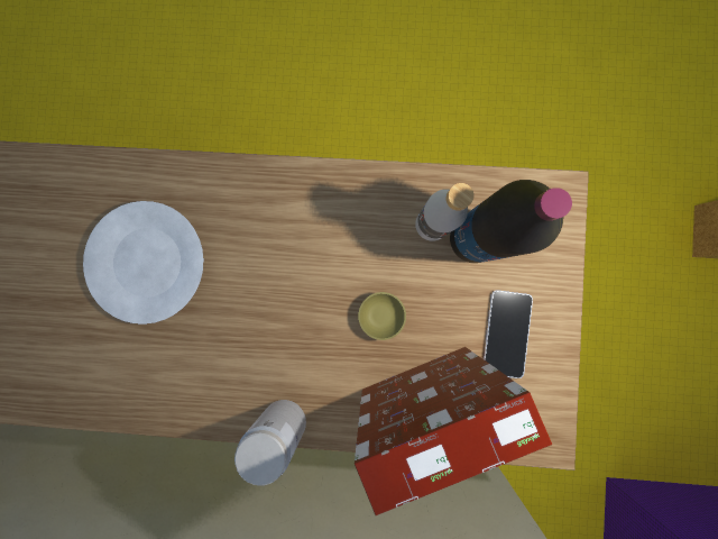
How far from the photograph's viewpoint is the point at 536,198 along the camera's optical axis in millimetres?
401

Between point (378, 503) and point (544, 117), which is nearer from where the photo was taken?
point (378, 503)

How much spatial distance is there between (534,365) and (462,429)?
344 mm

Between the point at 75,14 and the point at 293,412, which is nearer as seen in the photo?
the point at 293,412

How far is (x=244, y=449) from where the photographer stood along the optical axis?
54.6 cm

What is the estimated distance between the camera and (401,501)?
40.4 cm

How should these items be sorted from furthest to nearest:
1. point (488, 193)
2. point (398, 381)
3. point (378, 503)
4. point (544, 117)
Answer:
point (544, 117) → point (488, 193) → point (398, 381) → point (378, 503)

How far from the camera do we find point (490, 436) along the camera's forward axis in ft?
1.322

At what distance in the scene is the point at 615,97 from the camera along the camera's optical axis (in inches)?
60.06

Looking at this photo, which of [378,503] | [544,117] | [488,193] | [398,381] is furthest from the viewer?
[544,117]

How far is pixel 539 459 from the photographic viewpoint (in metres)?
0.679

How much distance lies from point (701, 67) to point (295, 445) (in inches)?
78.25

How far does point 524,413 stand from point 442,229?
262 mm

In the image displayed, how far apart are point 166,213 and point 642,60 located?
5.936 feet

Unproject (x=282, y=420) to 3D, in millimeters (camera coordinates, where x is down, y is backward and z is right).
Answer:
(231, -602, -118)

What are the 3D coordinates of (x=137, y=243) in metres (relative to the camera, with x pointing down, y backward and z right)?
(-0.048, -0.714, -0.403)

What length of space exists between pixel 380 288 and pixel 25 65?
1902mm

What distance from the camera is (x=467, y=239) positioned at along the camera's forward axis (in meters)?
0.579

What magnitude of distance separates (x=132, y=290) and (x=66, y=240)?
15.8 cm

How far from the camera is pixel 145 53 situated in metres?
1.603

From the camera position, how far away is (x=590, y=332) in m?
1.500

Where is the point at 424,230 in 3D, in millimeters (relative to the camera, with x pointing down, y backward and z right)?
(-63, -635, 106)

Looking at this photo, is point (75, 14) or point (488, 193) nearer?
point (488, 193)
